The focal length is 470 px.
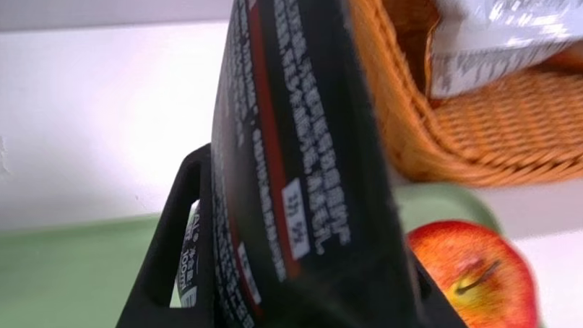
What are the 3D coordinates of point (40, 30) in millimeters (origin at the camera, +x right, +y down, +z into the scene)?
(-192, -103, 336)

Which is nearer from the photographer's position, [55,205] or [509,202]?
[55,205]

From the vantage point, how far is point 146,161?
1.003ft

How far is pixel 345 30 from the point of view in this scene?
0.06m

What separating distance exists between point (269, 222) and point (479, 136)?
332mm

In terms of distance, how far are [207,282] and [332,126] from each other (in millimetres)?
44

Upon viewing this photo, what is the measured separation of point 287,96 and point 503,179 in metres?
0.21

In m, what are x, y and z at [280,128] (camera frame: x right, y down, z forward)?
(-0.002, -0.005, 0.067)

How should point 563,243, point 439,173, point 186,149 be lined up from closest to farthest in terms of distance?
1. point 439,173
2. point 186,149
3. point 563,243

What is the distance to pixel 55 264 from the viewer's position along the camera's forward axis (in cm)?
25.7

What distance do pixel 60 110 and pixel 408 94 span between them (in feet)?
0.76

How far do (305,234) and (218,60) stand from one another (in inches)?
12.51

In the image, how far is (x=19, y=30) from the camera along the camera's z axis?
0.33m

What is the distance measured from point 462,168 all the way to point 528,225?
132 millimetres

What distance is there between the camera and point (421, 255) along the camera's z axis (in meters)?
0.23

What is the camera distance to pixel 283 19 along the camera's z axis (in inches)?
2.77

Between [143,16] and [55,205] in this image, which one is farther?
[143,16]

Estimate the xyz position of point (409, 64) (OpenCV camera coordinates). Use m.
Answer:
(0.086, -0.073, 0.362)

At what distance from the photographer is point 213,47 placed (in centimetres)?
36.6

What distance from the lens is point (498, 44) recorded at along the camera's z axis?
327 mm

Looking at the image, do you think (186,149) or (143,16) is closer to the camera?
(186,149)

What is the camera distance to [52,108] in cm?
31.1

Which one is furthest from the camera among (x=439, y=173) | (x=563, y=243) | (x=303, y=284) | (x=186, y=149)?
(x=563, y=243)
